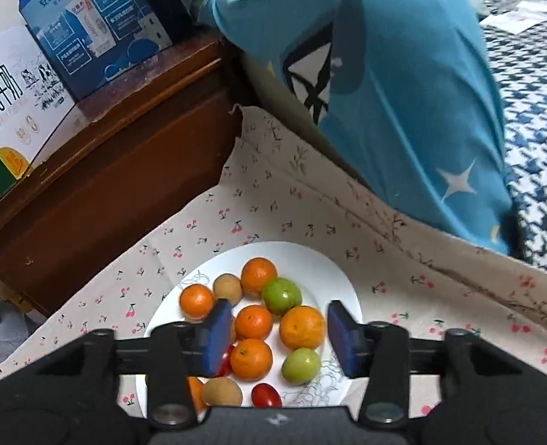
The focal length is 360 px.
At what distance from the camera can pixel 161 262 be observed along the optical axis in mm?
410

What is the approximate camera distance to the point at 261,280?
297 millimetres

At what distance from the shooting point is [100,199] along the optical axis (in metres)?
0.43

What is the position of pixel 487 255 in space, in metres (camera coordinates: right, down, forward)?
(0.124, 0.019, 0.184)

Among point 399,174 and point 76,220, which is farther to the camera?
point 76,220

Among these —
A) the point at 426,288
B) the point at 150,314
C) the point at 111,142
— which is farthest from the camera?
the point at 111,142

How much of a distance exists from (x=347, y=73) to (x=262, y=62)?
0.15 meters

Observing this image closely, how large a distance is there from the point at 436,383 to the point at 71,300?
1.462 feet

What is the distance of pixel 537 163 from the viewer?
21.9 cm

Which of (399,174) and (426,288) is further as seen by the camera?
(426,288)

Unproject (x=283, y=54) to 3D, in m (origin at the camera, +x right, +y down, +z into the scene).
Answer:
(0.007, -0.127, 0.254)

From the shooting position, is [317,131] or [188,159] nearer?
[317,131]

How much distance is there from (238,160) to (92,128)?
183 millimetres

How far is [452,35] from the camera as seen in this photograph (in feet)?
0.43

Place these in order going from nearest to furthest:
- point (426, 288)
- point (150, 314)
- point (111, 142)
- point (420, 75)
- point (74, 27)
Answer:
point (420, 75) < point (426, 288) < point (150, 314) < point (111, 142) < point (74, 27)

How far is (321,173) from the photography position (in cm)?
29.8

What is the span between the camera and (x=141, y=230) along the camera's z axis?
0.48 m

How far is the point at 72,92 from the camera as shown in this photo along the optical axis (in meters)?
0.59

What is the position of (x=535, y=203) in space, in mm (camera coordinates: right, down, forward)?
(193, -14, 215)

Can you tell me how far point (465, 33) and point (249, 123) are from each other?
1.011 feet

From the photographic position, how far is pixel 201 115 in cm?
42.6

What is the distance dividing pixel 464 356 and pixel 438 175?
129 millimetres

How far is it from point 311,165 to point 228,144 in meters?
0.18
